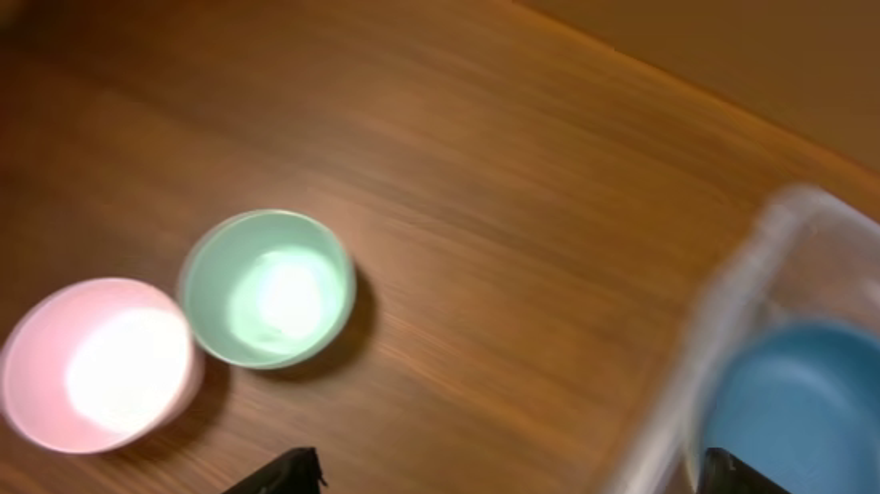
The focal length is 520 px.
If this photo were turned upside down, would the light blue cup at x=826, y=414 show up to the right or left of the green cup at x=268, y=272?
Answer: left
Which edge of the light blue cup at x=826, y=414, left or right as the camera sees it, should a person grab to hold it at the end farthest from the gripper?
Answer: right
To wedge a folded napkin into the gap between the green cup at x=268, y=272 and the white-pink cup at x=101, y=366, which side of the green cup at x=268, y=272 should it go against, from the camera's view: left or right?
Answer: left
